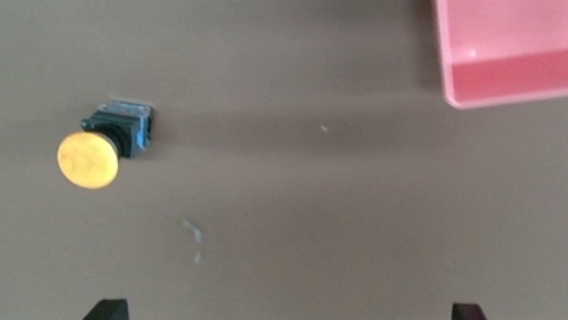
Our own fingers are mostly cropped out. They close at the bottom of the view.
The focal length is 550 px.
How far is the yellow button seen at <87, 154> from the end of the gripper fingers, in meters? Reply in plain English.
The separation between the fingertips and the yellow button seen at <87, 154> measures 0.24 meters.
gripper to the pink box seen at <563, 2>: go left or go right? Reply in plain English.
In this image, the pink box seen at <563, 2> sits on the gripper's right.
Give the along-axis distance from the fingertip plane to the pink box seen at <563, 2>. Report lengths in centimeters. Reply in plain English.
The fingertips would come level with the pink box seen at <563, 2> after a forward move of 24 centimeters.
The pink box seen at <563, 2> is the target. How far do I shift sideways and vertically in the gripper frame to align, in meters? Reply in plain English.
Aligning the claw with the pink box seen at <563, 2> in the tool frame takes 0.18 meters to the right and 0.11 meters up.
